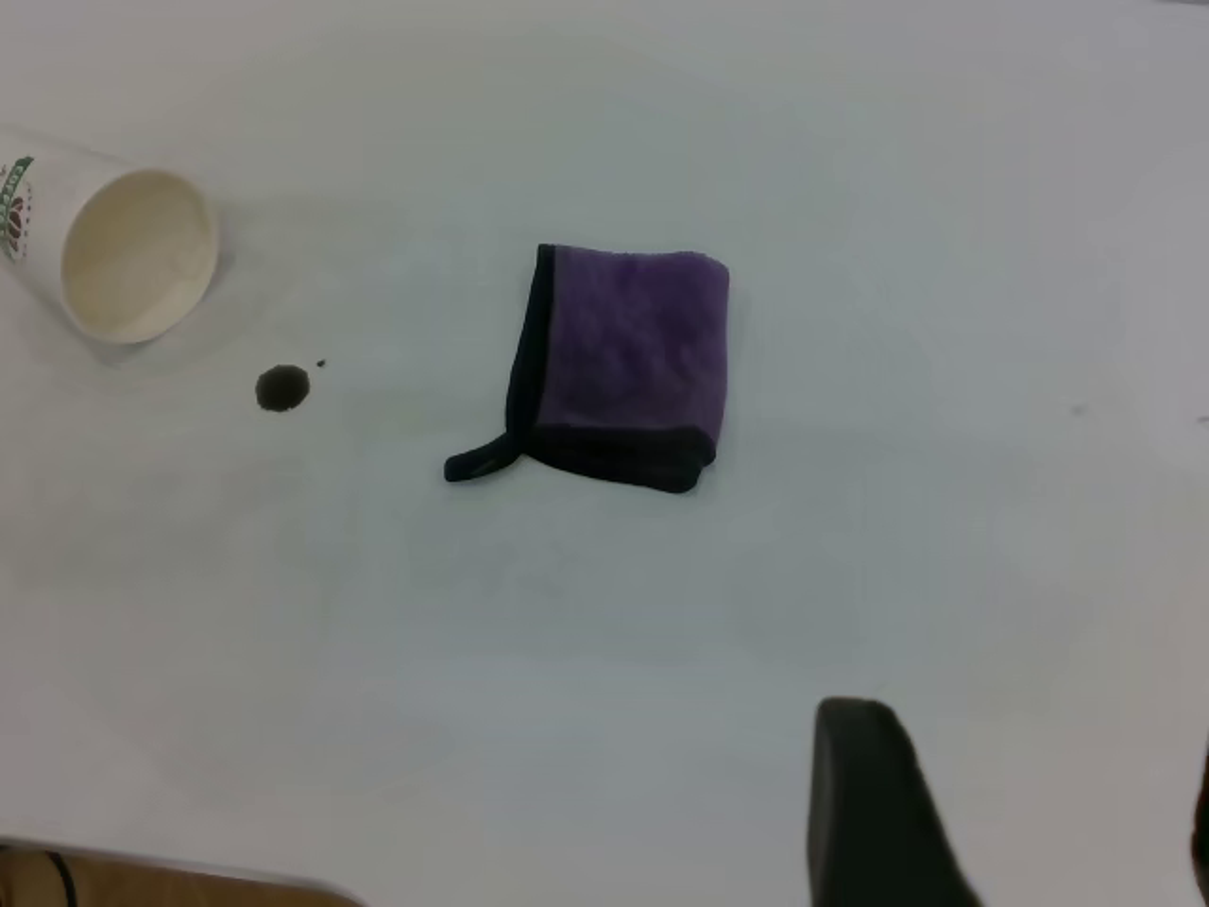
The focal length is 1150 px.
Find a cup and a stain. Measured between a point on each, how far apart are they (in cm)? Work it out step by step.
Cup: at (114, 248), depth ≈ 57.8 cm
Stain: at (280, 388), depth ≈ 57.2 cm
Gap across the image ≈ 10.9 cm
Depth gap = 57.8 − 57.2 = 0.6 cm
Straight-line distance = √(gap across the image² + depth gap²) = √(10.9² + 0.6²) = 10.9 cm
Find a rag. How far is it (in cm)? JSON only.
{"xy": [624, 361], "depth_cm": 55.2}
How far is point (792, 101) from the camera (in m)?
0.664
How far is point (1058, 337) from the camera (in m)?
0.577
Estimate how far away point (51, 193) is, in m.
0.528
